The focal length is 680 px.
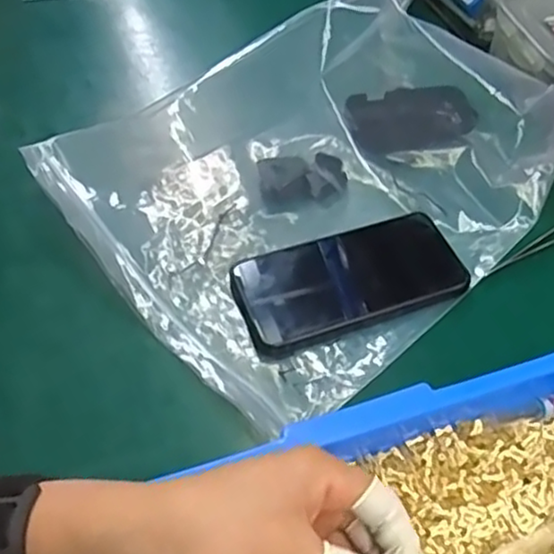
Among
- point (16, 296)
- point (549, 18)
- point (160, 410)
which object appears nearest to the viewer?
point (160, 410)

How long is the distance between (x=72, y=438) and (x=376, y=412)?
18.3cm

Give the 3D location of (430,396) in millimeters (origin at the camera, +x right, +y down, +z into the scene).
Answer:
(86, 67, 383)

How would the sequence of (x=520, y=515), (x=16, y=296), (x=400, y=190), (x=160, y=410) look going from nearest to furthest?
(x=520, y=515) < (x=160, y=410) < (x=16, y=296) < (x=400, y=190)

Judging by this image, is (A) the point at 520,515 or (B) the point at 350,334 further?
(B) the point at 350,334

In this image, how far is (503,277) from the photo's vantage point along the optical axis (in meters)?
0.487

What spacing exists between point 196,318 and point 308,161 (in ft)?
0.553

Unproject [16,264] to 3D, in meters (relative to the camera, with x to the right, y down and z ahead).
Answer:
(-0.187, -0.009, 0.498)

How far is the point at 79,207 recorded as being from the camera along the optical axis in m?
0.485

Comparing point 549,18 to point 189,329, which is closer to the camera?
point 189,329

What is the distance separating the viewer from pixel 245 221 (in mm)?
517

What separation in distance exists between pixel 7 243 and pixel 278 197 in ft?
0.667

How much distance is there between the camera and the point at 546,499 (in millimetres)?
384

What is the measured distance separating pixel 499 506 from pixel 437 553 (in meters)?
0.049

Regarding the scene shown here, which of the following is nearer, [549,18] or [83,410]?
[83,410]

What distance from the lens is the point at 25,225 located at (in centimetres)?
51.8

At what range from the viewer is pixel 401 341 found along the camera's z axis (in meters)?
0.454

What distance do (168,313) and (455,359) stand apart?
0.198 metres

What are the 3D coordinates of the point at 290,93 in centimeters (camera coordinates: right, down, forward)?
(1.1, -15.6, 57.1)

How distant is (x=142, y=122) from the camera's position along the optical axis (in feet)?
1.683

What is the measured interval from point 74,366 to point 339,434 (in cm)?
18.5

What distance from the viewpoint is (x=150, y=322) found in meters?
0.457

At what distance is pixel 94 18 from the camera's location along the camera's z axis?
0.680 meters
